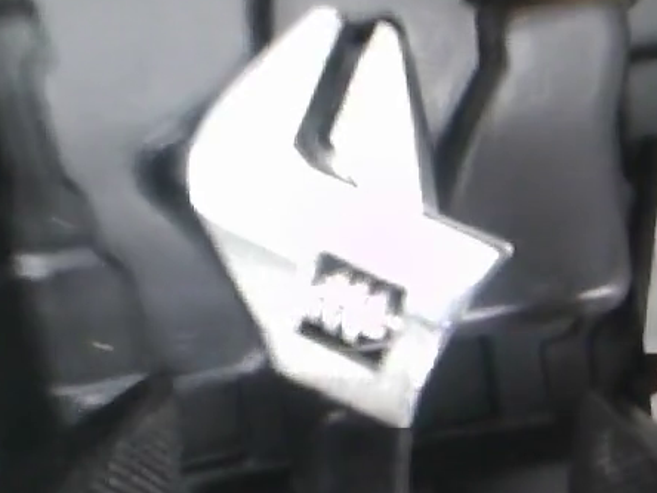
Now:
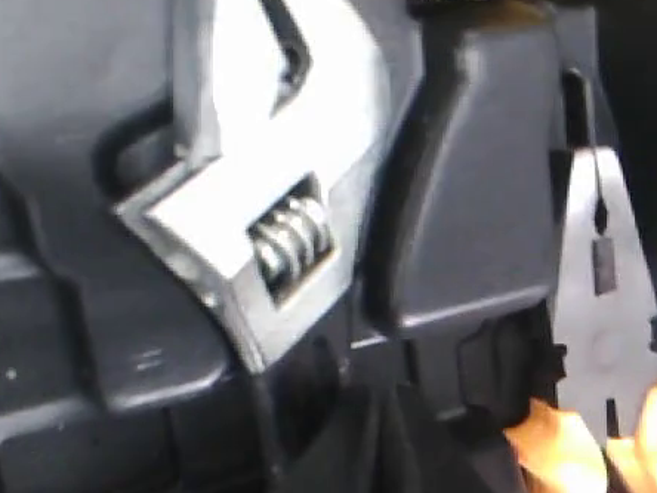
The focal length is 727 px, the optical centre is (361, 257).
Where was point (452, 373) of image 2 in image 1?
[538, 375]
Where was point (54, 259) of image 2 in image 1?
[114, 252]
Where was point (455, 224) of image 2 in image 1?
[499, 220]
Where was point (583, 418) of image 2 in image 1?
out of view
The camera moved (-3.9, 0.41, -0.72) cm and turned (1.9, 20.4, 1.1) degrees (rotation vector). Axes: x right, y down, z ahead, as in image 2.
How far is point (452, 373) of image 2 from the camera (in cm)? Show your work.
In image 1: (538, 375)
Lens distortion: small
Without the rotation = (538, 375) rotated by (-1.9, -20.4, -1.1) degrees = (278, 396)
Shift in x = 278 − 452 = -174 px
Pixels from centre = 278 − 361 = -83 px
Depth = (focal length × move right − pixels from centre × move ahead) ÷ shift = (727 × (-3.9) − (-83) × (-0.72)) ÷ (-174) = (-2835.3 − 59.76) ÷ (-174) = -2895.06 ÷ (-174) = 16.6 cm
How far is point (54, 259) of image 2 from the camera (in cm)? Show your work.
In image 1: (114, 252)
Lens distortion: small
Without the rotation = (114, 252) rotated by (-1.9, -20.4, -1.1) degrees = (-231, 287)
Shift in x = -231 − 54 = -285 px
Pixels from centre = -231 − 361 = -592 px
Depth = (focal length × move right − pixels from centre × move ahead) ÷ shift = (727 × (-3.9) − (-592) × (-0.72)) ÷ (-285) = (-2835.3 − 426.24) ÷ (-285) = -3261.54 ÷ (-285) = 11.4 cm
